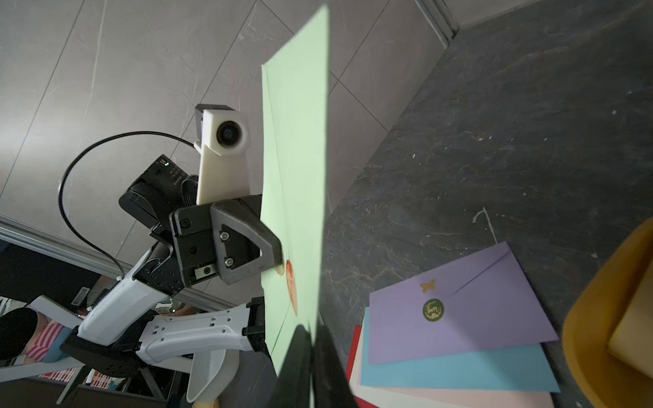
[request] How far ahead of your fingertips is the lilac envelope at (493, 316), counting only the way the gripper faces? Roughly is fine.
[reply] 12 cm
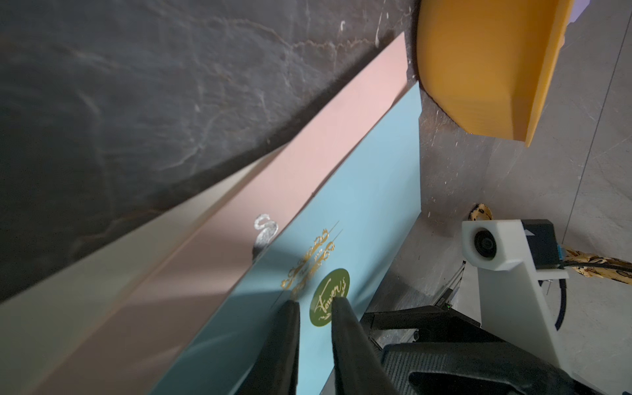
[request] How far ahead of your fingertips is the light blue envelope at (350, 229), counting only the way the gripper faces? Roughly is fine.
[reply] 3 cm
